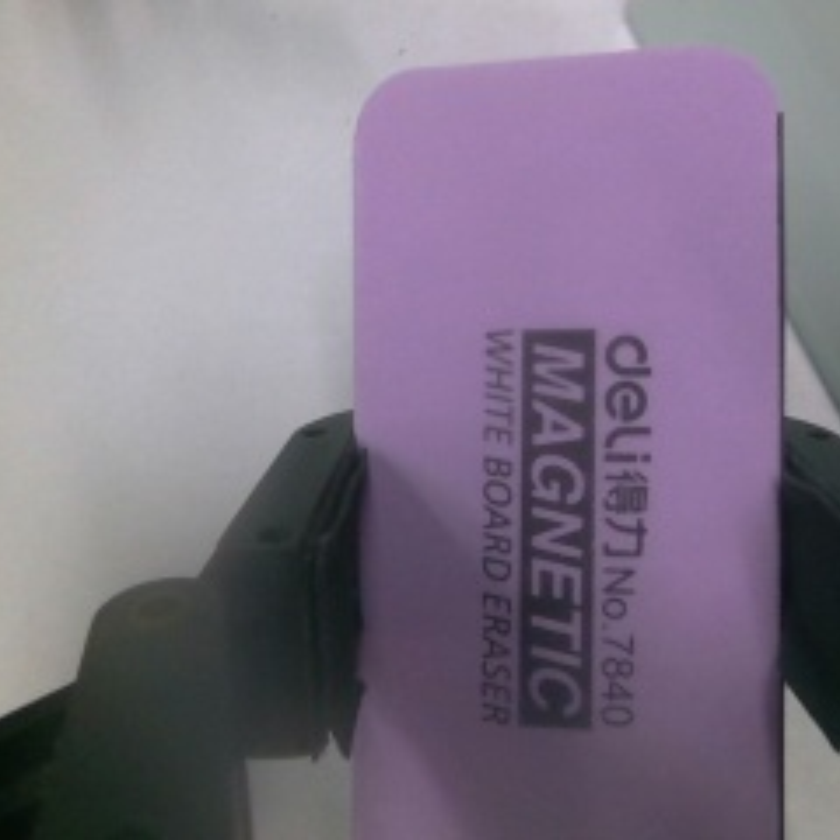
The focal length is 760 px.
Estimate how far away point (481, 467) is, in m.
0.080
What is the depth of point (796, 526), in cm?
7.8
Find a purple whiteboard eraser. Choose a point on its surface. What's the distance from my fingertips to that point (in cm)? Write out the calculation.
Where the fingertips would meet: at (548, 463), depth ~ 11.2 cm
Purple whiteboard eraser: at (568, 316), depth ~ 7.7 cm
Forward = object depth - fingertip depth = 7.7 - 11.2 = -3.5 cm
Right of the fingertips ~ -0.1 cm
Down from the fingertips ~ -1.7 cm
Straight-line distance = sqrt(forward**2 + right**2 + down**2) = sqrt((-3.5)**2 + (-0.1)**2 + (-1.7)**2) = 3.9 cm
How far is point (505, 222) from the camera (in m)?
0.078
